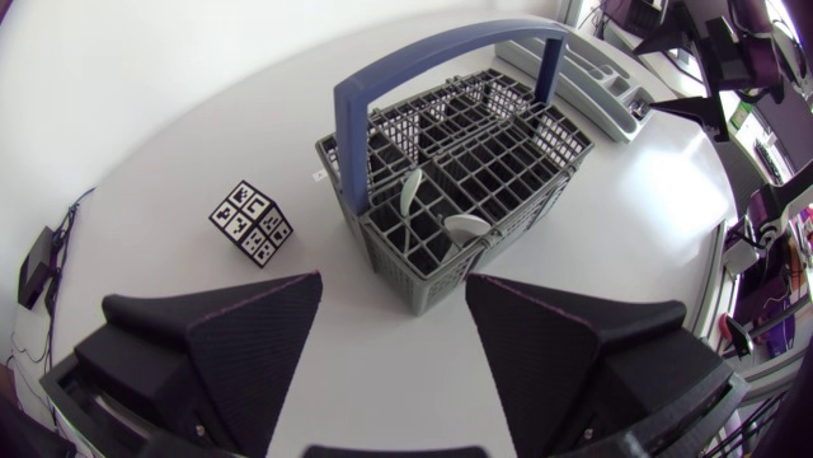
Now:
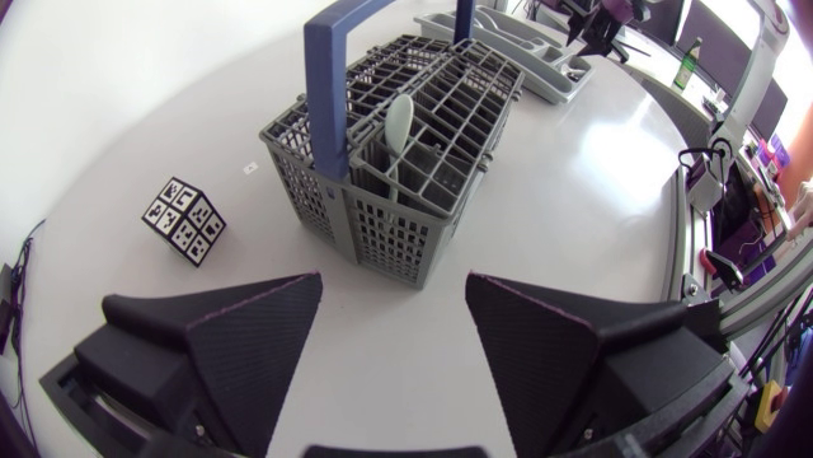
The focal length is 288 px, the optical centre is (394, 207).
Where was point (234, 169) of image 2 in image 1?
[303, 174]
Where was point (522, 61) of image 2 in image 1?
[590, 93]
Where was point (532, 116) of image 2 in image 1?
[595, 153]
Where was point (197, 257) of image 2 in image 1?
[262, 260]
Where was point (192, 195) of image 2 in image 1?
[264, 204]
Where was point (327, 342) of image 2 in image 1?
[380, 356]
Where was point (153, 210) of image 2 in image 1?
[221, 212]
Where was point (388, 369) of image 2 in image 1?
[429, 386]
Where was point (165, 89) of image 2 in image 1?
[230, 74]
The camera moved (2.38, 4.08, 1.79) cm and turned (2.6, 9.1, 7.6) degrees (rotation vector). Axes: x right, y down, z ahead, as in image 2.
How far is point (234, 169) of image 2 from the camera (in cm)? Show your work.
Match in image 1: (303, 174)
Lens distortion: too large to triangulate
Estimated depth ≈ 32.9 cm
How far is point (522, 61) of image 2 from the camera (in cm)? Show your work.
Match in image 1: (590, 93)
Lens distortion: too large to triangulate
Estimated depth ≈ 48.4 cm
